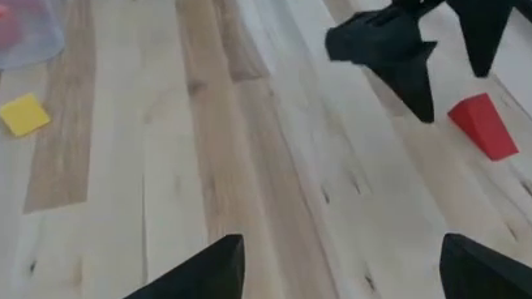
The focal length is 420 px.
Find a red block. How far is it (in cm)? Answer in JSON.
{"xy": [473, 114], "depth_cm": 36.9}
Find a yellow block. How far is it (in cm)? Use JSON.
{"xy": [25, 118], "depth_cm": 37.2}
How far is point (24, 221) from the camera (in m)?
0.314
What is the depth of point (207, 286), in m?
0.079
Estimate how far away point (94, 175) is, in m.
0.343
